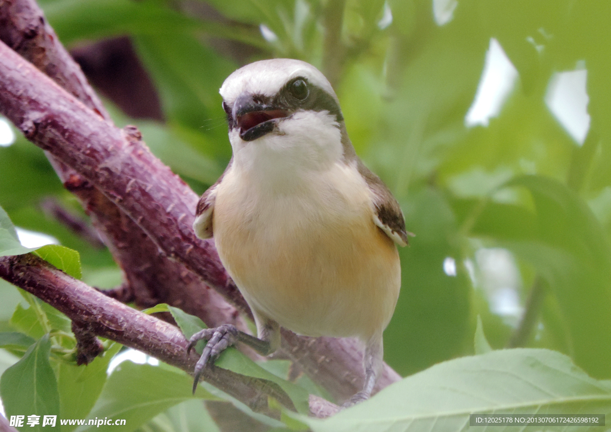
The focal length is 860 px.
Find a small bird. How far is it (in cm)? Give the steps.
Pixel: (301, 218)
Opposite edges: (267, 61), (348, 403)
Span in pixels = √((348 - 267)² + (403 - 61)²) = 351 px
Actual span ≈ 10.2 cm
Distance = focal length · actual span / span in pixels = 860 · 10.2 / 351 = 25.0 cm
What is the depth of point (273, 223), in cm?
24.6
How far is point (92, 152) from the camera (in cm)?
25.4
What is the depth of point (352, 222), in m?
0.250
